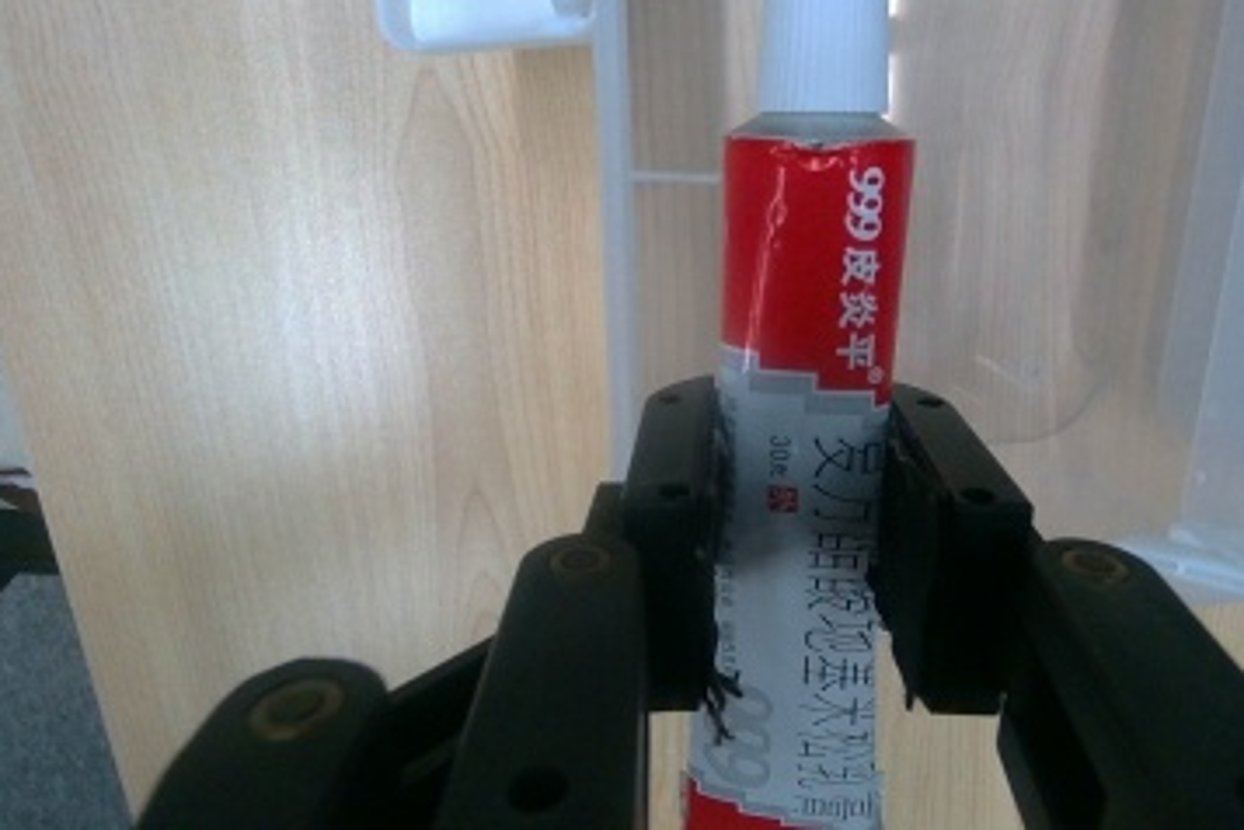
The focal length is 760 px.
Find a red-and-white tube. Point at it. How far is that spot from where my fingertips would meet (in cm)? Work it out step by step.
Where the fingertips would meet: at (776, 455), depth ≈ 11.2 cm
Red-and-white tube: at (817, 158), depth ≈ 8.1 cm
Forward = object depth - fingertip depth = 8.1 - 11.2 = -3.1 cm
Right of the fingertips ≈ 0.2 cm
Down from the fingertips ≈ -3.4 cm
Total distance = √(forward² + right² + down²) = √((-3.1)² + 0.2² + (-3.4)²) = 4.6 cm
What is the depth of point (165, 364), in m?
0.224
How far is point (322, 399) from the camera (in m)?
0.234
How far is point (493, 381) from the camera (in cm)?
24.2
